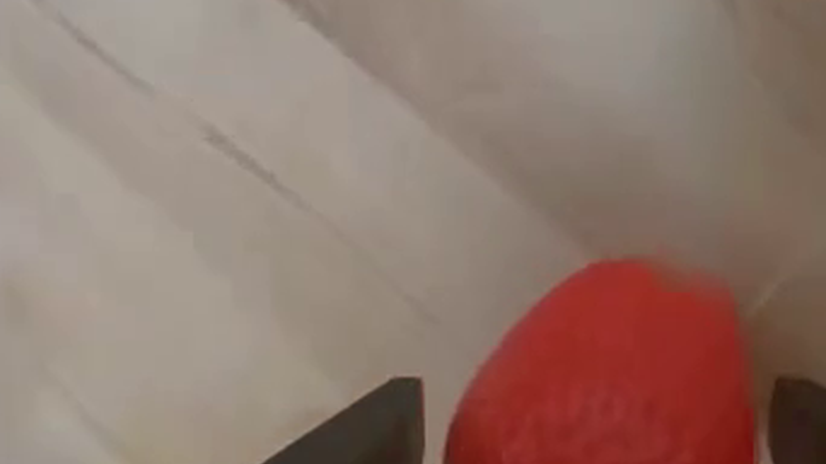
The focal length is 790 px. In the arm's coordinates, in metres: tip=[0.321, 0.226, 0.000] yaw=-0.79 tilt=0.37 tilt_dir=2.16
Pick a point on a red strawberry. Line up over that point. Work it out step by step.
Red strawberry: pixel (602, 421)
Where the gripper would land: (609, 402)
Gap right in the image ~ 0.003 m
Gap up in the image ~ 0.004 m
Image right, in the arm's axes = (cos(yaw), sin(yaw)) = (cos(-0.79), sin(-0.79)) = (0.704, -0.710)
Image up, in the arm's axes = (-sin(yaw), cos(yaw)) = (0.710, 0.704)
Move = gap right * image right + gap up * image up = 0.003 * (0.704, -0.710) + 0.004 * (0.710, 0.704) = (0.005, 0.001) m
Target = tip + move = (0.321, 0.226) + (0.005, 0.001) = (0.326, 0.227) m
Distance to move = sqrt(0.005**2 + 0.001**2) = 0.005 m
Lined up before moving (within 0.02 m)? 0.005 < 0.02, so yes
